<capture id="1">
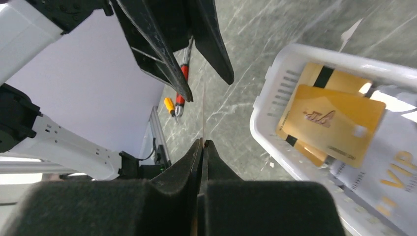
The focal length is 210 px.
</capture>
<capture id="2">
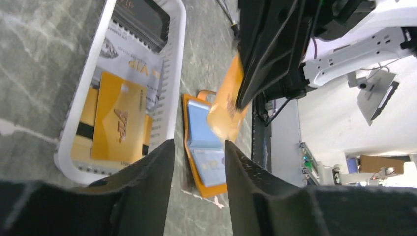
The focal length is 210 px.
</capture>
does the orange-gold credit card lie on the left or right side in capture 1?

Right.

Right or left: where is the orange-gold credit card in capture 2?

Left.

